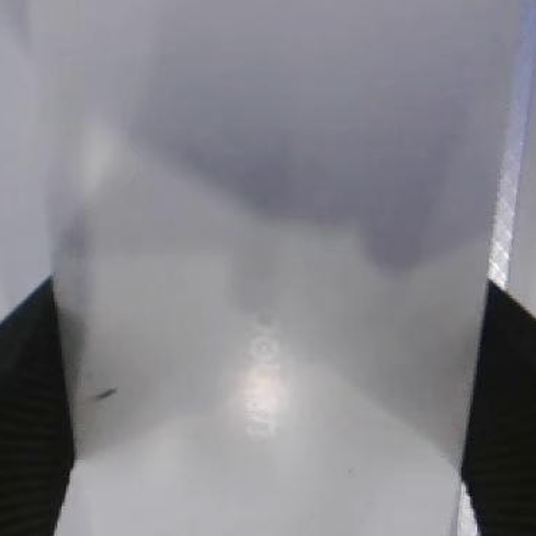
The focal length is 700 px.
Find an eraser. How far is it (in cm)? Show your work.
Location: (268, 135)
Endpoints: (50, 200), (495, 200)
Span in pixels = 495 - 50 = 445 px
Actual span: about 6.3 cm
Distance from the camera = focal length * actual span / span in pixels = 700 * 6.3 / 445 = 9.9 cm
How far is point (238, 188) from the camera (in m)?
0.10
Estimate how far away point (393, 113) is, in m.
0.10
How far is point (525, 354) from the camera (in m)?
0.09
